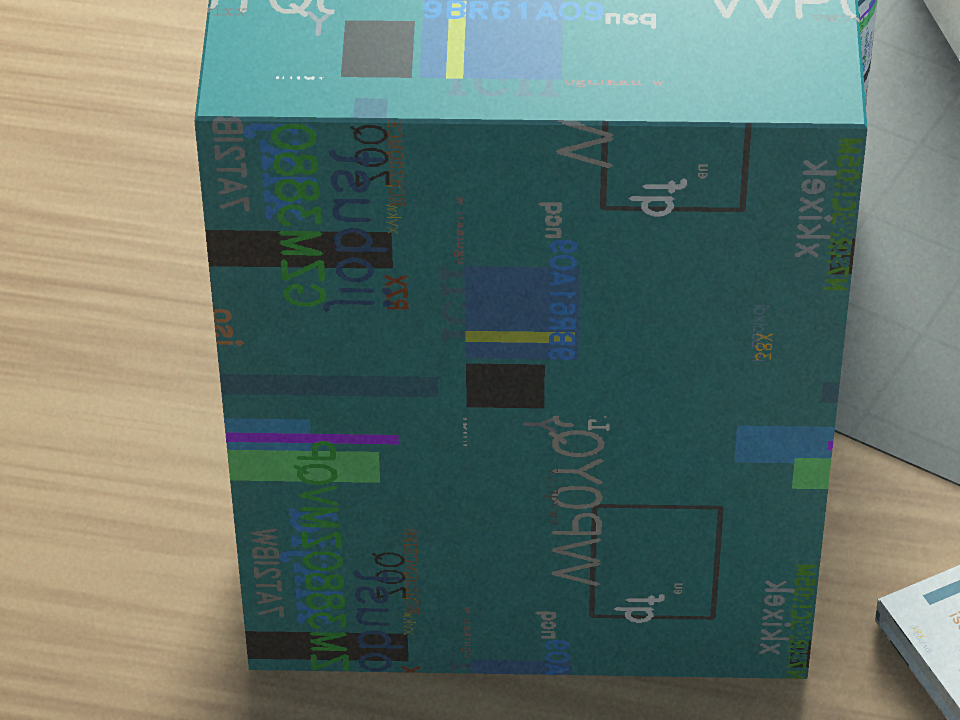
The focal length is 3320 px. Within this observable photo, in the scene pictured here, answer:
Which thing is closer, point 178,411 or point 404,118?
point 404,118

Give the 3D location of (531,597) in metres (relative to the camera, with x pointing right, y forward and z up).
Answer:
(0.014, 0.890, -0.064)

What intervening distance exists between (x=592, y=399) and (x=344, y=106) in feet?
0.37

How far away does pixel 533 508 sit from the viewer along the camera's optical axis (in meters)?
0.86

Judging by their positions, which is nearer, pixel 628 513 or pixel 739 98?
pixel 739 98

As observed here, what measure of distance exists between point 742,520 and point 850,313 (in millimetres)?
159

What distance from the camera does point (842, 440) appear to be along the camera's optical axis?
3.192 feet

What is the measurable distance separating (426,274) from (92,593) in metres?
0.19

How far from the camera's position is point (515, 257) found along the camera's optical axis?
79.3 centimetres

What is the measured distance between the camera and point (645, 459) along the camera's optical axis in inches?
33.33

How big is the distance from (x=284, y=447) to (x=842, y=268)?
153 millimetres

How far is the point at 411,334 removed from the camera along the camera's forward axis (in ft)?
2.67

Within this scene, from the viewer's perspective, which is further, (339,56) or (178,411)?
(178,411)

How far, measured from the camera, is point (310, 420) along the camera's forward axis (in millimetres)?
839

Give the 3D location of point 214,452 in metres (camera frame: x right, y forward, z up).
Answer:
(-0.078, 0.972, -0.027)

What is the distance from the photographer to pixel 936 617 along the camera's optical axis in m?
0.91

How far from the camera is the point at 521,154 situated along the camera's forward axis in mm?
767
